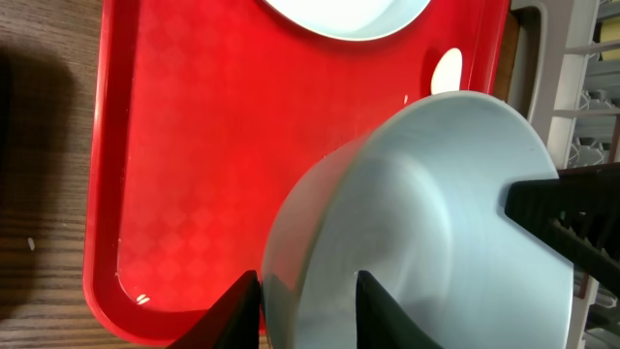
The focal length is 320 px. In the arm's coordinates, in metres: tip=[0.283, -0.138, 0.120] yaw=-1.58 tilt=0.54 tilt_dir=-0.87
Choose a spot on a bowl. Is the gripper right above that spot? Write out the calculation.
Bowl: at (425, 223)
Going straight down, the gripper lands at: (229, 204)
Offset right in the image ≈ 0.066 m
Offset up in the image ≈ 0.008 m (as if seen from straight overhead; perspective puts the point's pixel below the landing spot)
Image right, in the arm's axes = (cos(yaw), sin(yaw)) = (cos(-1.58), sin(-1.58)) = (-0.009, -1.000)
Image up, in the arm's axes = (-sin(yaw), cos(yaw)) = (1.000, -0.009)
Move = offset right * image right + offset up * image up = 0.066 * (-0.009, -1.000) + 0.008 * (1.000, -0.009) = (0.007, -0.066) m
New position = tip + move = (0.283, -0.138) + (0.007, -0.066) = (0.290, -0.204) m
Distance to move = sqrt(0.007^2 + (-0.066)^2) = 0.066 m
Lined up (within 0.02 m)? 0.066 >= 0.02, so no
